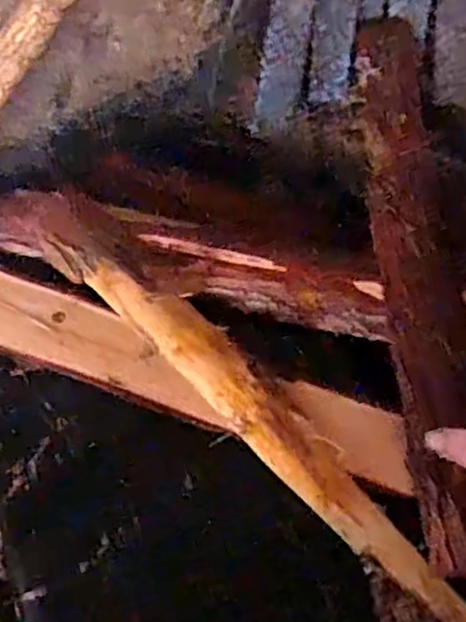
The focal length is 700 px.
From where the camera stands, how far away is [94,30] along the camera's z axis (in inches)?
23.58

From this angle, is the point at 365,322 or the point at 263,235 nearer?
the point at 365,322

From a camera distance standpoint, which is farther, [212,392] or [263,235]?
[263,235]

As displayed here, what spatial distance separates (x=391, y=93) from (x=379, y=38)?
54 mm

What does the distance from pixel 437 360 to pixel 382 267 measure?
0.097 meters

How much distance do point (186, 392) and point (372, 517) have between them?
169 millimetres

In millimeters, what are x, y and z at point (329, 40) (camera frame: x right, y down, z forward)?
(93, -261, 682)

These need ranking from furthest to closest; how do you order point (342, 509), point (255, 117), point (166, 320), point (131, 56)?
point (255, 117)
point (131, 56)
point (166, 320)
point (342, 509)

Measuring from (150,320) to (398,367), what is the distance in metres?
0.206

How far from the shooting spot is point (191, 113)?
0.713 meters

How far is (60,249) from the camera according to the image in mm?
594

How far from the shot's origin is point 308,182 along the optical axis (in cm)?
75.0

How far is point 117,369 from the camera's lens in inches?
21.89

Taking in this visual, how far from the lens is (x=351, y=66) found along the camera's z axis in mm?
695

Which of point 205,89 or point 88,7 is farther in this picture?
point 205,89

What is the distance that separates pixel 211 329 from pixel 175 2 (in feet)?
0.971

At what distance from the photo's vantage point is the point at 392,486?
52.6 cm

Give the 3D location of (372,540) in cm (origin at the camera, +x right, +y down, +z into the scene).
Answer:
(10.2, 16.7, 50.7)

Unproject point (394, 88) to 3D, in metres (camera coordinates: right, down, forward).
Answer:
(0.157, -0.217, 0.691)

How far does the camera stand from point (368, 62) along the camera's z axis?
690 mm

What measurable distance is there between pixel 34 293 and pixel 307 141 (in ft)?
1.074

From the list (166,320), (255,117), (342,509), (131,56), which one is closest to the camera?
(342,509)

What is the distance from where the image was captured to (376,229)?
0.617 metres
